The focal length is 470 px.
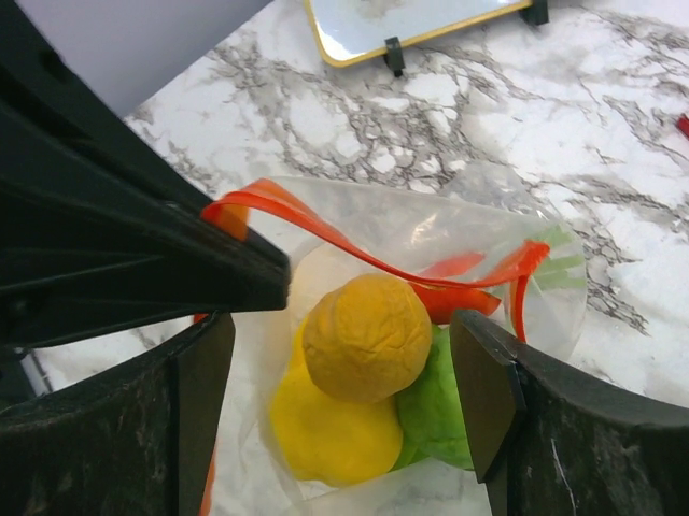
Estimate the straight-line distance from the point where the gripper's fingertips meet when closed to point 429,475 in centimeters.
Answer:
22.0

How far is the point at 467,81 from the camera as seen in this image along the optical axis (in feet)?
1.492

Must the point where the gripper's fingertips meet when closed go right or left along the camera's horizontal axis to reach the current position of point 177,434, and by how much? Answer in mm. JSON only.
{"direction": "left", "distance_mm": 36}

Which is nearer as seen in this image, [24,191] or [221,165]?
[24,191]

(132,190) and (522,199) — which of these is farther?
(522,199)

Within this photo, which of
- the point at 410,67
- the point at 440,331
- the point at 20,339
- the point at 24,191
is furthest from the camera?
the point at 410,67

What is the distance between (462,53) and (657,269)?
282 millimetres

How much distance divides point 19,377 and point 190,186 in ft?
1.344

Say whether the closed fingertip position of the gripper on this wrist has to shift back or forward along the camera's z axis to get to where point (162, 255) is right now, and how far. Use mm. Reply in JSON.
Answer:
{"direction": "back", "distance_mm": 26}

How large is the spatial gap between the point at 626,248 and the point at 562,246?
1.89 inches

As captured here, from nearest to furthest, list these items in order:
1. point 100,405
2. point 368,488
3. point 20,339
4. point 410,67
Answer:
point 100,405 → point 20,339 → point 368,488 → point 410,67

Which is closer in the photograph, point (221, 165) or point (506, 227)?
point (506, 227)

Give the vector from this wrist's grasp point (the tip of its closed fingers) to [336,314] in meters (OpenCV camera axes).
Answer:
(-0.003, 0.005, 0.055)

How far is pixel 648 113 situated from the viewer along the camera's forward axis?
1.286 ft

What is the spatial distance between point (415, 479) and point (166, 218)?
274mm

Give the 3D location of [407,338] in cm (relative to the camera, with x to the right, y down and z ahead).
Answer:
(2.8, 3.6, 20.8)

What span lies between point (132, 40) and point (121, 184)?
534mm

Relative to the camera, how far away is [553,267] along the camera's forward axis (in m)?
0.351

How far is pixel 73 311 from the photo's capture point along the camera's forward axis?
0.134 m

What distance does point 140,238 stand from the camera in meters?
0.118

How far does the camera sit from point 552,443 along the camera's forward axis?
71 mm

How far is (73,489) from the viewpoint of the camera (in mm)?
65

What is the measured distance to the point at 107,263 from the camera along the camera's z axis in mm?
123

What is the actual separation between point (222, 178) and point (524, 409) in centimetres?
43.9

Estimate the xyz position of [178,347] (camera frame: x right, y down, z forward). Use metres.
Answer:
(-0.038, 0.021, 0.109)

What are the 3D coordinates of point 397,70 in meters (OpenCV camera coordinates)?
(0.054, -0.188, 0.465)

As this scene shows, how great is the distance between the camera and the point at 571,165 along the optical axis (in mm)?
389
